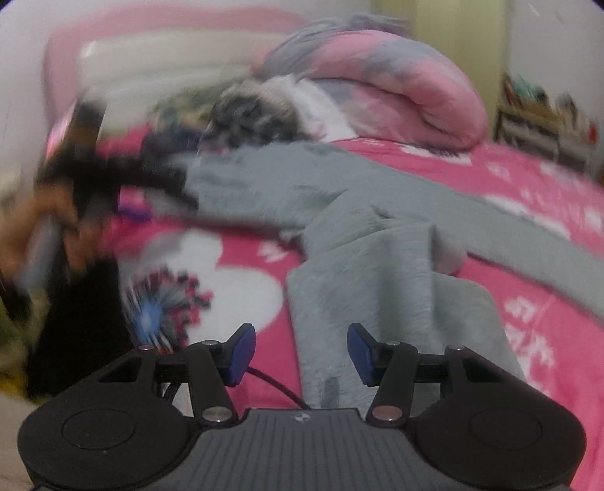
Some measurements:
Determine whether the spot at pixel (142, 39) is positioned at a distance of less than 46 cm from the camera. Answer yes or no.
No

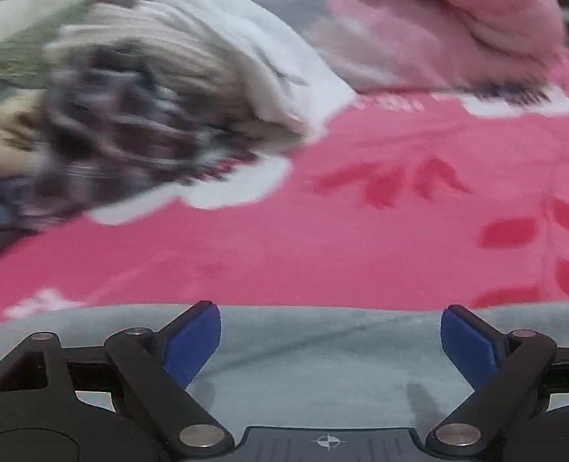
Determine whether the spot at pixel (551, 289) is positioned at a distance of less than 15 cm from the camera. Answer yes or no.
No

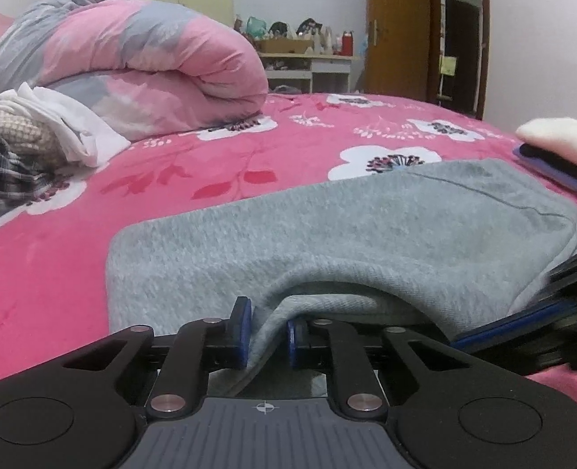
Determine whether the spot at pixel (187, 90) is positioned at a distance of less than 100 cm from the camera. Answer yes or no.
Yes

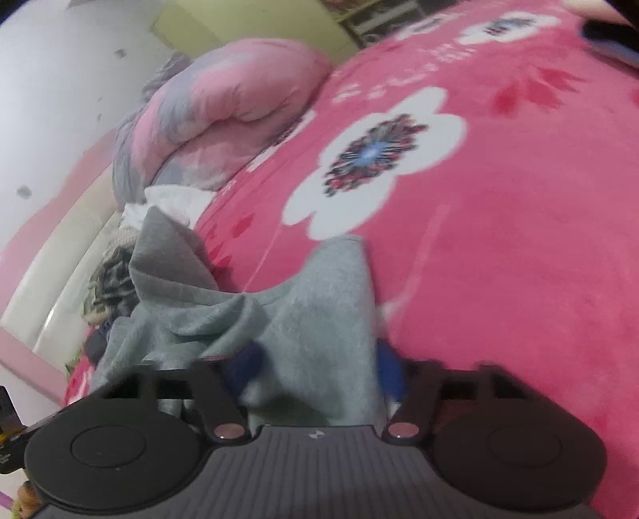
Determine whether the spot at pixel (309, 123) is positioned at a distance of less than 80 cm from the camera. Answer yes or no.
Yes

